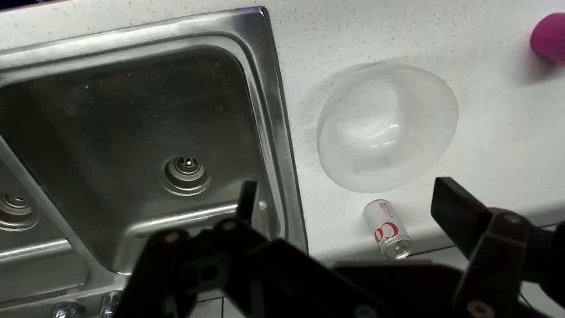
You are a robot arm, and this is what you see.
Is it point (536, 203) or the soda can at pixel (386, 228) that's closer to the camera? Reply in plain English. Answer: Out of point (536, 203) and the soda can at pixel (386, 228), closest to the camera is the soda can at pixel (386, 228).
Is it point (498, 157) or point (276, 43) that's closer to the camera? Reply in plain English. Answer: Out of point (498, 157) and point (276, 43), closest to the camera is point (276, 43).
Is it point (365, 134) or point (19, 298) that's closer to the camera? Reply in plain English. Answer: Out of point (365, 134) and point (19, 298), closest to the camera is point (365, 134).
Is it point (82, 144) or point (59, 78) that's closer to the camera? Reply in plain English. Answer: Out of point (82, 144) and point (59, 78), closest to the camera is point (59, 78).
